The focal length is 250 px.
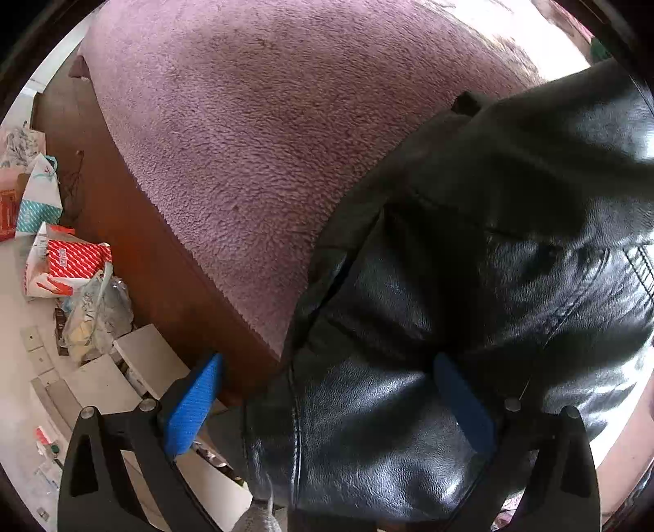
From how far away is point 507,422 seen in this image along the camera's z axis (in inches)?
2.12

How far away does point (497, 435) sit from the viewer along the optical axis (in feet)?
0.167

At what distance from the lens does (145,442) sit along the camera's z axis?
0.044m

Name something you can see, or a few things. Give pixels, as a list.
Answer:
- black leather jacket (482, 253)
- purple fleece bed cover (265, 122)
- floor (154, 276)

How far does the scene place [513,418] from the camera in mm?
54

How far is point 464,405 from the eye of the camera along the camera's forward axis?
7.5 cm

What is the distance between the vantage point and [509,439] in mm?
47
